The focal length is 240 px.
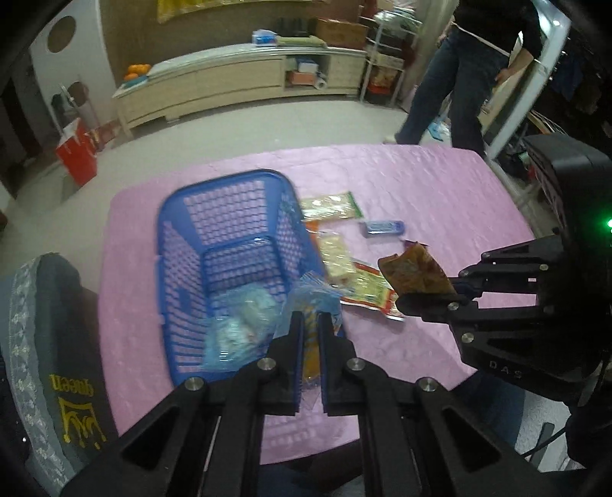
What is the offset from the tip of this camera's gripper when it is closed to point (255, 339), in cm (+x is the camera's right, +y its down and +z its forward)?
(-6.5, 6.4, 13.4)

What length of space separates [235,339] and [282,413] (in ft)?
0.67

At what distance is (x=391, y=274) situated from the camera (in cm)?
15.0

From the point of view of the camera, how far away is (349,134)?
1274mm

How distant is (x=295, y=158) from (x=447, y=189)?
0.39 m

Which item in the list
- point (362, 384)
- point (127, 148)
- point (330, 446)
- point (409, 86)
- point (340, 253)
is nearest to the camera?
point (362, 384)

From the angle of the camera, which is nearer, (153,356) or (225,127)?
(153,356)

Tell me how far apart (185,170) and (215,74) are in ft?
3.67

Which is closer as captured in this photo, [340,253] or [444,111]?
[340,253]

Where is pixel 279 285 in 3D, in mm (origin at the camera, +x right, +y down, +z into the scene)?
(-45, 42, 354)

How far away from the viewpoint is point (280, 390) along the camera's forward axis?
7.0cm

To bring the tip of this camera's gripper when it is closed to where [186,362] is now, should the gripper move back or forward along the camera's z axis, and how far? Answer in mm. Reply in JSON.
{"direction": "forward", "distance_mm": 72}

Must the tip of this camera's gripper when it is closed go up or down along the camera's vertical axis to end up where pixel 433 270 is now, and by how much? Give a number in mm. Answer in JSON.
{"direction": "up", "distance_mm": 27}

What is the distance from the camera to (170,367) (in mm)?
175

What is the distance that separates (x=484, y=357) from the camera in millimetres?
82

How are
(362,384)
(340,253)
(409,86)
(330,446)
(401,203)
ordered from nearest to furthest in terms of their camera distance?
(362,384) → (330,446) → (340,253) → (401,203) → (409,86)

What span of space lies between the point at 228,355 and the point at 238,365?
0.02m

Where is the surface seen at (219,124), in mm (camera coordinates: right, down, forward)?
(-552, -808, 1197)

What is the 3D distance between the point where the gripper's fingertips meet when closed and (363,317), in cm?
23.8

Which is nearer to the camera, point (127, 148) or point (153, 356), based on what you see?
point (153, 356)

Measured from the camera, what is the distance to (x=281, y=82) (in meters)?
1.24

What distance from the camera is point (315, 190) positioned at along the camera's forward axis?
45.0 centimetres

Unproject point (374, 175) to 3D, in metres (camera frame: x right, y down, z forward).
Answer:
(0.145, -0.183, 0.493)

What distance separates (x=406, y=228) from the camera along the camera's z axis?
17.16 inches

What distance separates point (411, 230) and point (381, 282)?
5.64 inches

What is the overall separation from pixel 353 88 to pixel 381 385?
192.0 centimetres

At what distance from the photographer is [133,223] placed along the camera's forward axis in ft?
1.22
